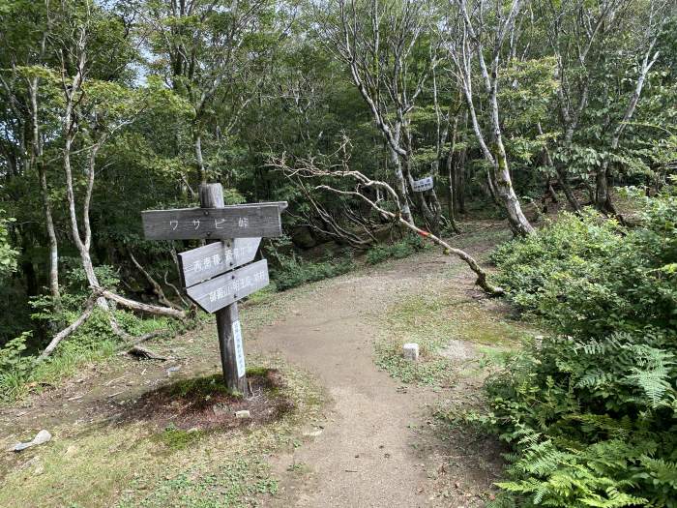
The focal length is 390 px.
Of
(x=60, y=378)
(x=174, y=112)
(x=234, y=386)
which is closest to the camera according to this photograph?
(x=234, y=386)

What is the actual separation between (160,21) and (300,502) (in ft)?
37.2

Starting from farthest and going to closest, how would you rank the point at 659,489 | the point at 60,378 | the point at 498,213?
the point at 498,213
the point at 60,378
the point at 659,489

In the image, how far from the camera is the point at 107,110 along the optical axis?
28.6ft

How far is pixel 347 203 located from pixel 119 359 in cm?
1455

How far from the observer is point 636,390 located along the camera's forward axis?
98.4 inches

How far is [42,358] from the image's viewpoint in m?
6.01

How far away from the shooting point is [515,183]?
18.7 metres

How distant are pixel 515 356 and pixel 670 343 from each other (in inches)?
46.9

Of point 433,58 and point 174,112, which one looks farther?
point 433,58

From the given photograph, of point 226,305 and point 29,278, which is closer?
point 226,305

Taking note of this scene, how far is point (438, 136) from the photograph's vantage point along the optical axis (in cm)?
1502

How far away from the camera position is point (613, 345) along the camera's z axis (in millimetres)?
2777

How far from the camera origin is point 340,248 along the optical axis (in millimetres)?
18812

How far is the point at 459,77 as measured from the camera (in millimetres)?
10680

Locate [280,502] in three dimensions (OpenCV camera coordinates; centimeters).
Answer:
(-42, 180, 282)

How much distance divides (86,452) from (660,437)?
14.7 feet

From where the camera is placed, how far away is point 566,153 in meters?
10.2

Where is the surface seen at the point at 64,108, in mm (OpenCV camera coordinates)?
(-6162, -3260, 8742)

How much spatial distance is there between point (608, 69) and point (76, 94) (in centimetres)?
1339

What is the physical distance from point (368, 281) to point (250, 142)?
398 inches

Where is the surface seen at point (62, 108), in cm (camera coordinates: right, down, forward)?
(-630, -331, 888)

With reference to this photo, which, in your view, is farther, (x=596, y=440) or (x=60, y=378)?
(x=60, y=378)
